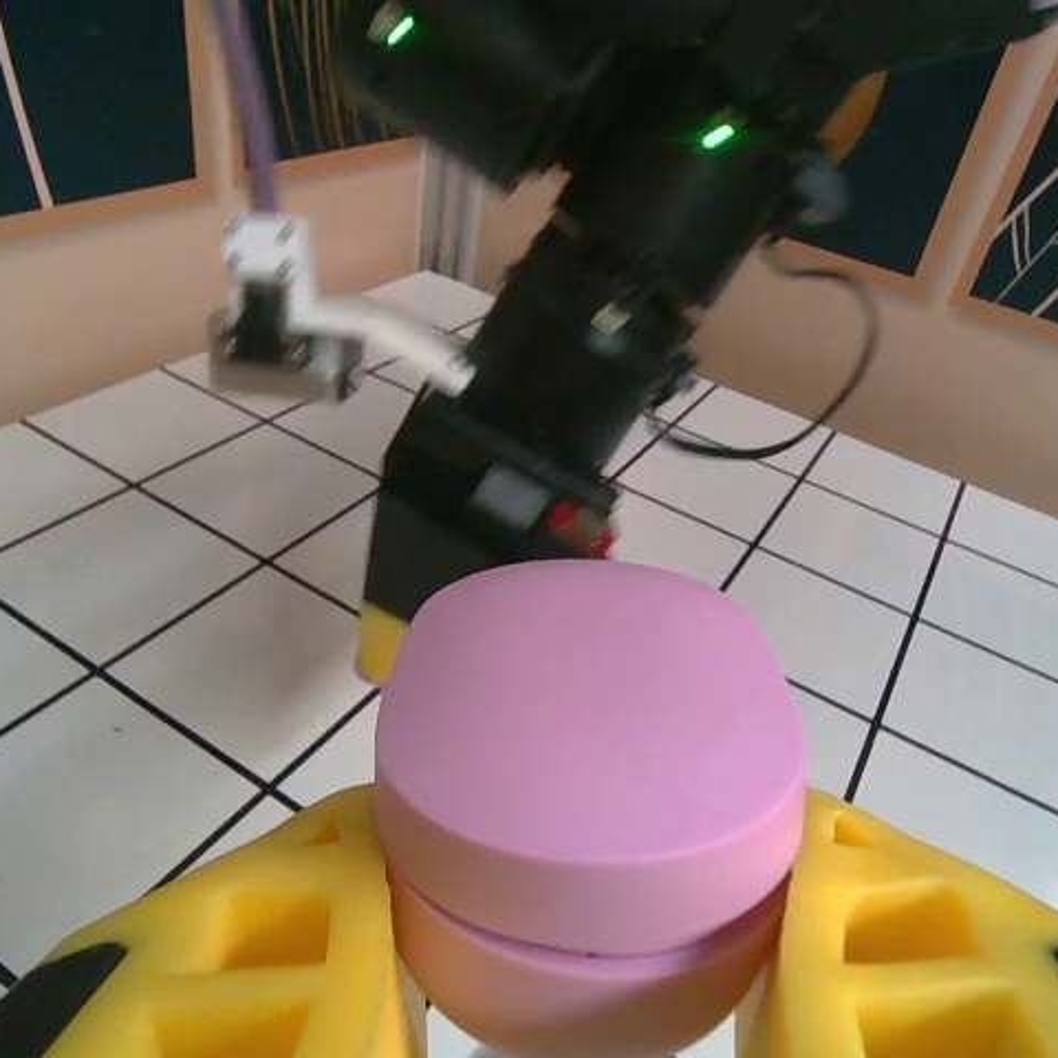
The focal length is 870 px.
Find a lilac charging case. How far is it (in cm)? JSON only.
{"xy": [591, 743], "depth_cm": 7.2}
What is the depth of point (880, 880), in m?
0.07
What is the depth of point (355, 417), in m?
0.58
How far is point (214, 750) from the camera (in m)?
0.35
